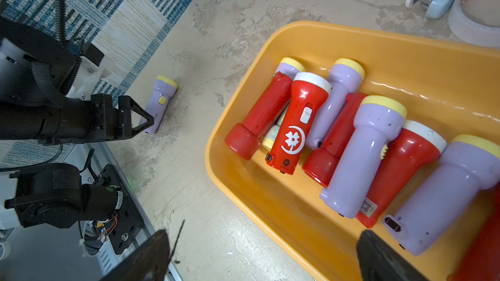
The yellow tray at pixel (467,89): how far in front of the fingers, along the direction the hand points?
Roughly 0.152 meters.
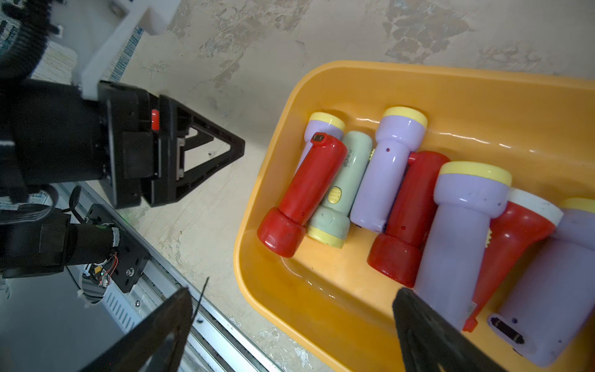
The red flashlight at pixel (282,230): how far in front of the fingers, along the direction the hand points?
Roughly 0.111 meters.
